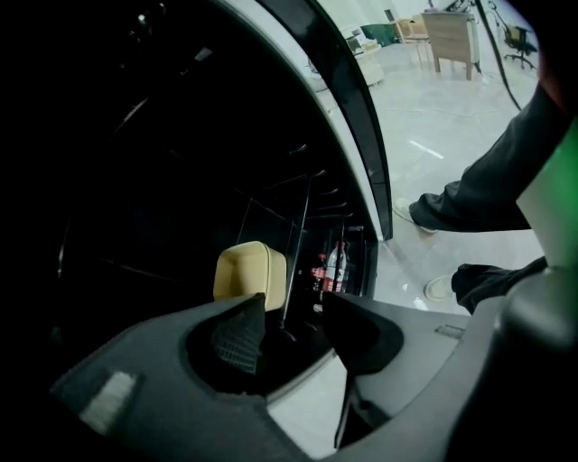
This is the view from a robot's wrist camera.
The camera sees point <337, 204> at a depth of 36 centimeters.
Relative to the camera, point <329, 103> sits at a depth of 14 centimeters.
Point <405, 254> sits 55 centimeters from the camera.
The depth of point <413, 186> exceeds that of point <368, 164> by 38 centimeters.
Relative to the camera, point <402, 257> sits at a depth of 56 centimeters.
